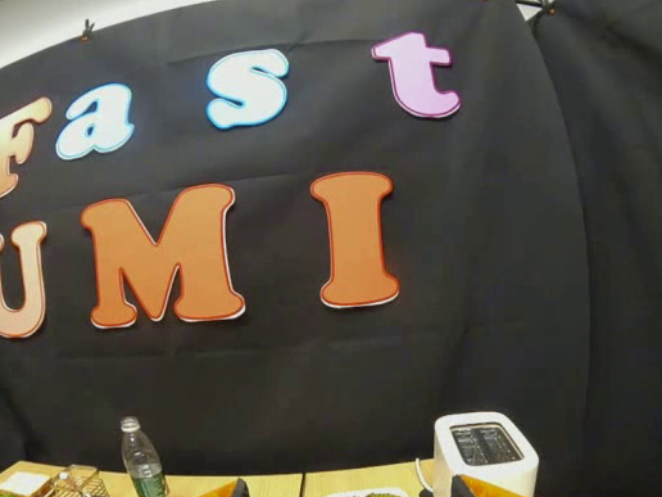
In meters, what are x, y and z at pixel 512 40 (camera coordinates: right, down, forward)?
(0.474, -0.659, 0.902)

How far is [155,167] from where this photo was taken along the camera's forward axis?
82.9 cm

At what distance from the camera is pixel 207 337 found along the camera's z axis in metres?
0.783

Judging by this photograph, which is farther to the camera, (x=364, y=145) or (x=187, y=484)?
(x=364, y=145)

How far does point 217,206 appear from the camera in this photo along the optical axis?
813mm

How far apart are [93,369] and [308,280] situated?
0.535 meters

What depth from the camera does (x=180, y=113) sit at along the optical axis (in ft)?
2.794

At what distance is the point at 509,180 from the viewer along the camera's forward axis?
838 mm

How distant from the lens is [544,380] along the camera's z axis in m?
0.775

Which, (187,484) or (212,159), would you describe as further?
(212,159)

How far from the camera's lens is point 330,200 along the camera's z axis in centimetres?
82.4

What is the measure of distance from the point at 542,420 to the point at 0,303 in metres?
1.322

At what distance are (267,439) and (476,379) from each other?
46.3 centimetres

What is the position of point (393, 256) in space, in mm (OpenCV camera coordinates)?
(123, 16, 811)

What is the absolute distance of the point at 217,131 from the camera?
0.844 metres

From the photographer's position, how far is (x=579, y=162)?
84.1 centimetres

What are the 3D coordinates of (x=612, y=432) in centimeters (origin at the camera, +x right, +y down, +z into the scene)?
(62.5, 43.1, 66.0)

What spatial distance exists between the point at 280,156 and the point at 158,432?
720 millimetres

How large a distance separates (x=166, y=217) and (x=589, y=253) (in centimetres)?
93.6

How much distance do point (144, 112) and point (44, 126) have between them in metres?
0.298

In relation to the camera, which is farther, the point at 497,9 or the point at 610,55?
the point at 497,9
